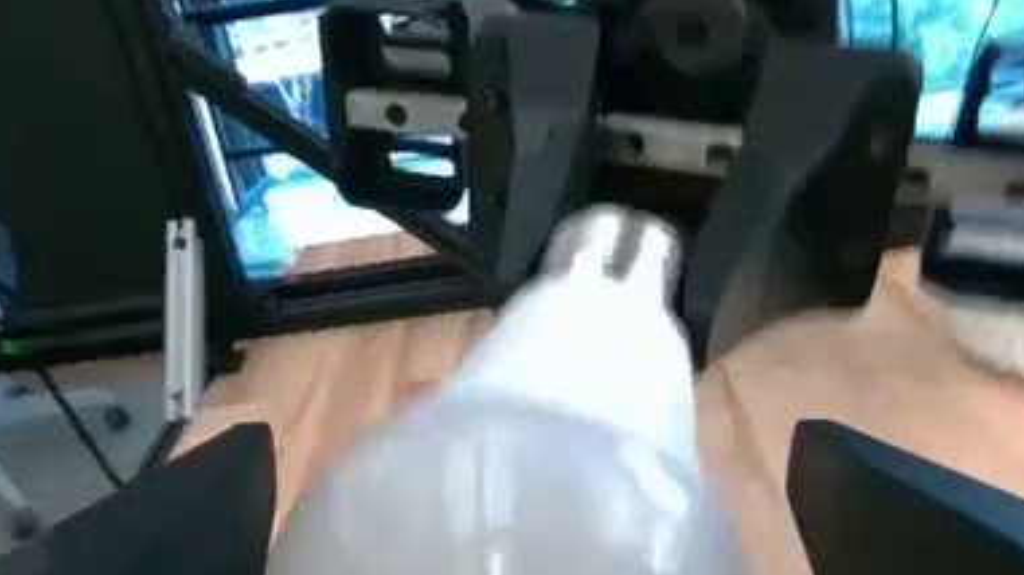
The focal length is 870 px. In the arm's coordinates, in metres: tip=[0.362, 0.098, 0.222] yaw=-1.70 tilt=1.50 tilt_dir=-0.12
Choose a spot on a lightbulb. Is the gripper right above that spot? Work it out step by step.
Lightbulb: at (506, 536)
Going straight down, the gripper lands at: (542, 458)
Offset right in the image ~ -0.005 m
Offset up in the image ~ -0.025 m
Image right, in the arm's axes = (cos(yaw), sin(yaw)) = (cos(-1.70), sin(-1.70)) = (-0.129, -0.992)
Image up, in the arm's axes = (-sin(yaw), cos(yaw)) = (0.992, -0.129)
Move = offset right * image right + offset up * image up = -0.005 * (-0.129, -0.992) + (-0.025) * (0.992, -0.129) = (-0.024, 0.008) m
New position = tip + move = (0.362, 0.098) + (-0.024, 0.008) = (0.338, 0.106) m
Length of the move = sqrt((-0.024)**2 + 0.008**2) = 0.025 m
Lined up (within 0.02 m)? 0.025 >= 0.02, so no
